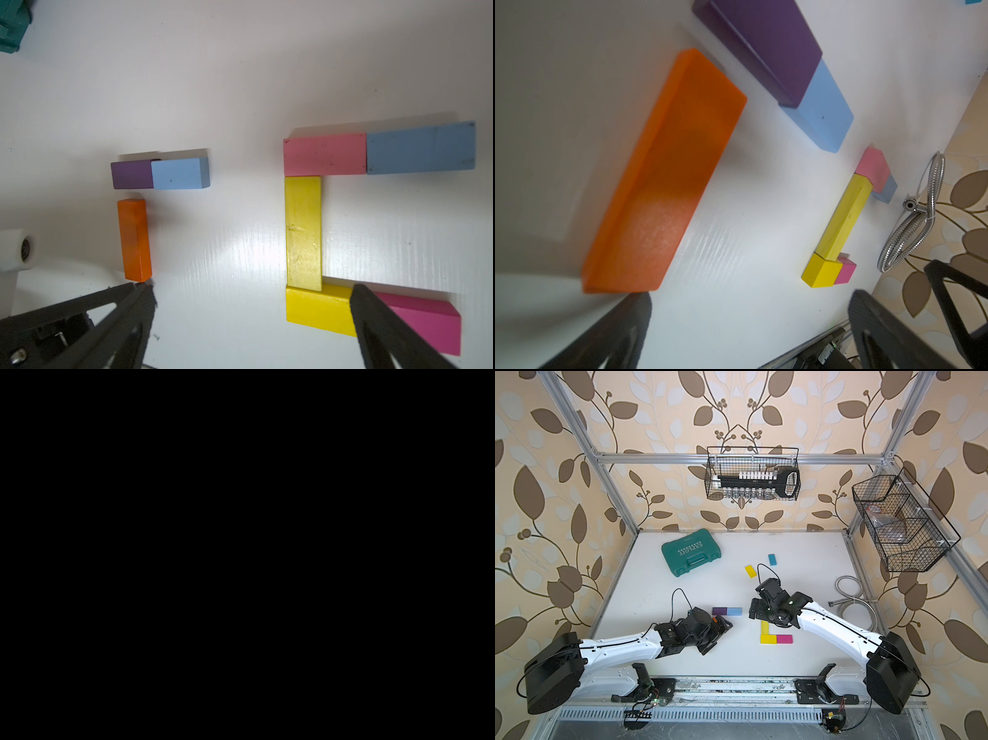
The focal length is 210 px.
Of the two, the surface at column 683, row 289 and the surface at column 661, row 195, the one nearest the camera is the surface at column 661, row 195.
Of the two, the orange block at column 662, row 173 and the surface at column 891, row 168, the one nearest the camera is the orange block at column 662, row 173.
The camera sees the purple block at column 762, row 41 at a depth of 81 millimetres.
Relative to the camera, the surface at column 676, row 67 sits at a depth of 76 millimetres.
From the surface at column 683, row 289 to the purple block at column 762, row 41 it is 125 millimetres.
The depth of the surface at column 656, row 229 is 84 millimetres.
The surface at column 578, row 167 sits 73 millimetres from the camera.
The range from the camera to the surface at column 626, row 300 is 85 millimetres.
